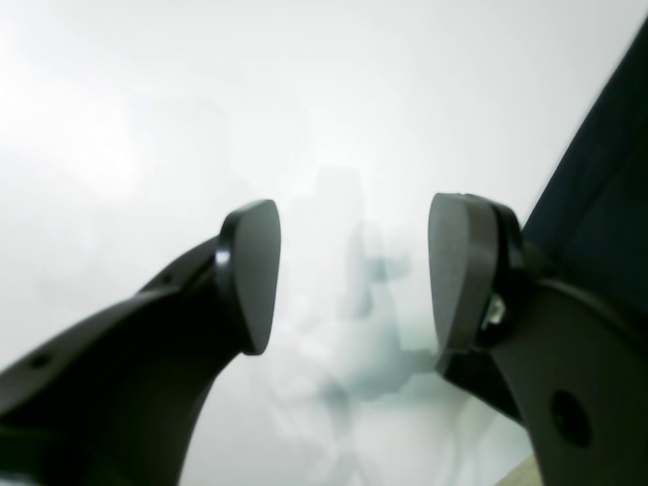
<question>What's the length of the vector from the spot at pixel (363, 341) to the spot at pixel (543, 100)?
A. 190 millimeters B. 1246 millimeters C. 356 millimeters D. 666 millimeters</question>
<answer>A.</answer>
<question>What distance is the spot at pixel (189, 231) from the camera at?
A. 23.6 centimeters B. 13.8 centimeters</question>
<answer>A.</answer>
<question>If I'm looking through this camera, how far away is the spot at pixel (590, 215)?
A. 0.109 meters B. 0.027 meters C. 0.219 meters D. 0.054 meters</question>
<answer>C.</answer>
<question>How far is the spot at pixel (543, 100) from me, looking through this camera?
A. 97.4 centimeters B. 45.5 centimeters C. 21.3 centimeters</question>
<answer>C.</answer>
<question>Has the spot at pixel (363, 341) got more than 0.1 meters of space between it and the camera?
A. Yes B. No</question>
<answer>A.</answer>
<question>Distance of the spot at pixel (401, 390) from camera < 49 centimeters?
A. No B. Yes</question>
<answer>B.</answer>
